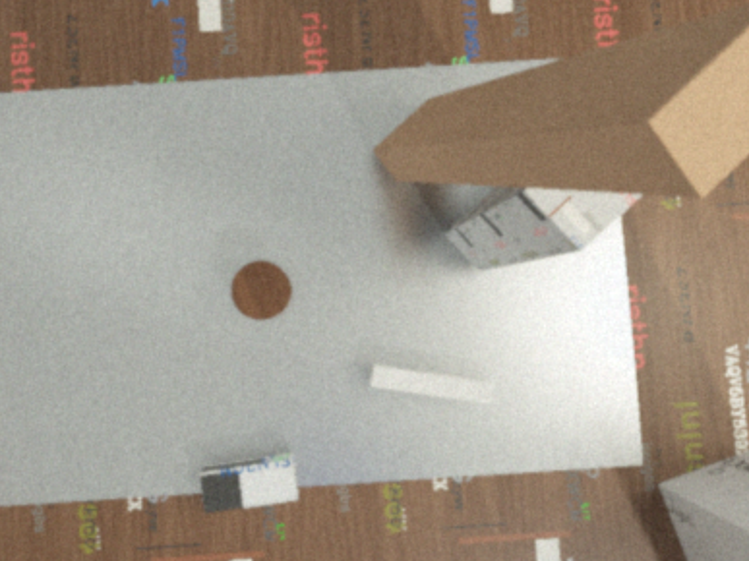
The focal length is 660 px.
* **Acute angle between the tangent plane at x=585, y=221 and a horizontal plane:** 0 deg
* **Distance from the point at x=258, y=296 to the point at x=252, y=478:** 0.105 m
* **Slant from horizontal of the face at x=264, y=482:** 0 deg
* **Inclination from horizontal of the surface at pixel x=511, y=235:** 90 deg
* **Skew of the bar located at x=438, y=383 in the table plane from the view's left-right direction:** 8 deg
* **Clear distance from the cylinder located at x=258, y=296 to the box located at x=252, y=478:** 0.082 m
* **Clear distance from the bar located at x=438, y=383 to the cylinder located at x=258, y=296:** 0.062 m
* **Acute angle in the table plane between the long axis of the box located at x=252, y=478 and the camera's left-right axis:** 9 deg
